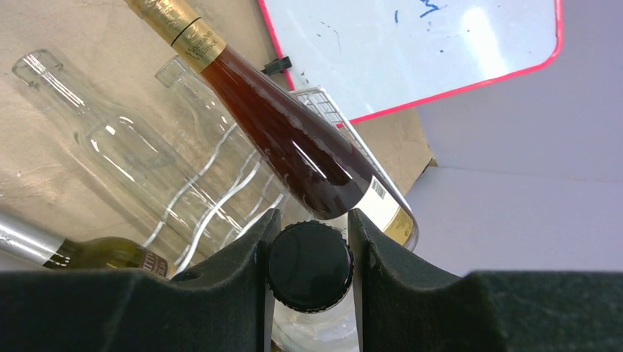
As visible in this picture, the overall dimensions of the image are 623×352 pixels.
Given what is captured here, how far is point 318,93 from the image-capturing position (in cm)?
28.2

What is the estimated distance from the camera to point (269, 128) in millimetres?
245

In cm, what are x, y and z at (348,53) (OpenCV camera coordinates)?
(3.6, -14.8, 36.9)

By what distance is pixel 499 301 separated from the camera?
3.3 cm

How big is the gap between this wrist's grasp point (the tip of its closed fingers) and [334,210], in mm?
131

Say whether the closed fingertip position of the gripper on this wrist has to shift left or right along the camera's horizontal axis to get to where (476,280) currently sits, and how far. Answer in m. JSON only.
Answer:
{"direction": "right", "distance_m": 0.020}

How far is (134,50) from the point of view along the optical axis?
308 millimetres

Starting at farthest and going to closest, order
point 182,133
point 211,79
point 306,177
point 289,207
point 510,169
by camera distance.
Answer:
point 510,169, point 289,207, point 182,133, point 306,177, point 211,79

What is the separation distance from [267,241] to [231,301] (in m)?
0.044

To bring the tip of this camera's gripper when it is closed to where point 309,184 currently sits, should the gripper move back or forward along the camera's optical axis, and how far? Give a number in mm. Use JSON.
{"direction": "forward", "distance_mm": 118}

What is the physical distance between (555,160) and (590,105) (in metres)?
0.118

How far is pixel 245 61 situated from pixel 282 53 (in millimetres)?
162

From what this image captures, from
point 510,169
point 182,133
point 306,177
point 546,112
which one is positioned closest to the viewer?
point 306,177

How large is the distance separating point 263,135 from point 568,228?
1.617 ft

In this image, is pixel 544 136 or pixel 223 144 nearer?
pixel 223 144

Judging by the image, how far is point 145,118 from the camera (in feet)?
1.055

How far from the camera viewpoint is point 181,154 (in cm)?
34.8

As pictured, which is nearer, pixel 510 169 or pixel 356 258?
pixel 356 258

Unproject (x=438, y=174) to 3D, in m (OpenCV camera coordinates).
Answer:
(0.268, -0.016, 0.703)

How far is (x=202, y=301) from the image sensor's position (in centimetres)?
5.0

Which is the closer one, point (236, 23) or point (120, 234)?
point (120, 234)

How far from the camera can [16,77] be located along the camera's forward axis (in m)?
0.257

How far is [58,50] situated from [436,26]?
1.194 feet

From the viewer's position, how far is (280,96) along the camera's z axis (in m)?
0.243

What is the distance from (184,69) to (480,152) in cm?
54.5

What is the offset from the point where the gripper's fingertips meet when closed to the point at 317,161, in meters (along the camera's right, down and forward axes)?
(0.001, -0.031, 0.110)

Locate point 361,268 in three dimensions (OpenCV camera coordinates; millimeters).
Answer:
(14, 28, 104)
